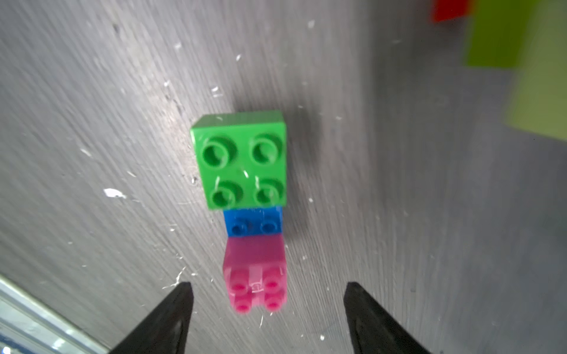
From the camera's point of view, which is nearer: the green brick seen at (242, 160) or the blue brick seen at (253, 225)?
the green brick
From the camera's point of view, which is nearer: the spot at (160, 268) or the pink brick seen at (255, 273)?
the pink brick seen at (255, 273)
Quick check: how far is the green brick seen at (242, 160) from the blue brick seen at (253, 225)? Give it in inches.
1.7 in
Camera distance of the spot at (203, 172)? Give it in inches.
2.9 in
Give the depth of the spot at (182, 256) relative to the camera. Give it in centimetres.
14.4 cm
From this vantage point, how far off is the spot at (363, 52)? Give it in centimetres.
9.0 cm
